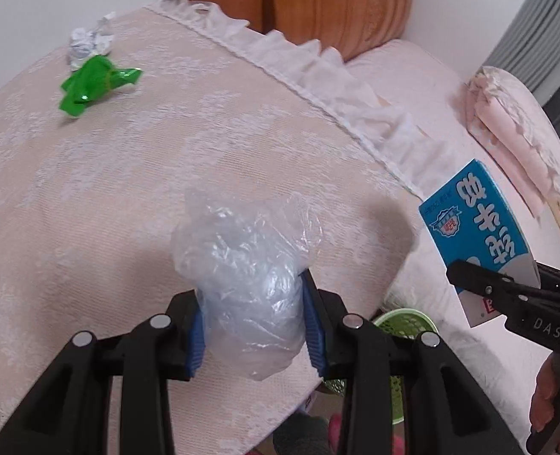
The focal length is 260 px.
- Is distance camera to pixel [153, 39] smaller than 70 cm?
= Yes
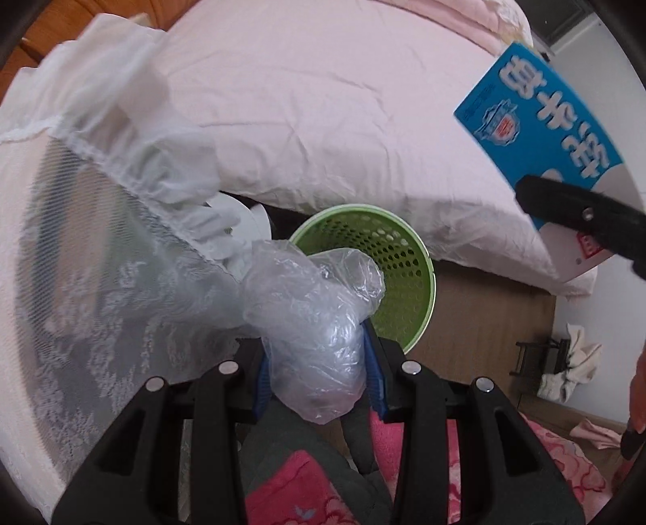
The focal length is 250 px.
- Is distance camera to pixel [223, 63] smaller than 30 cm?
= No
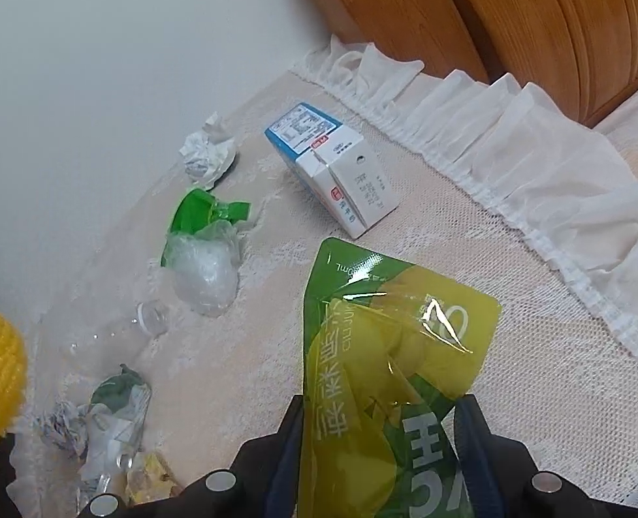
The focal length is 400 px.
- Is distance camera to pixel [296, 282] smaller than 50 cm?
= Yes
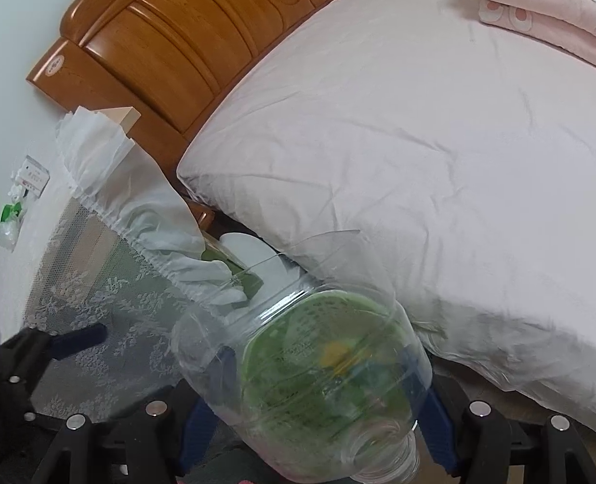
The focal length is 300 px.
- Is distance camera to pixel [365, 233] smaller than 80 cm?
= Yes
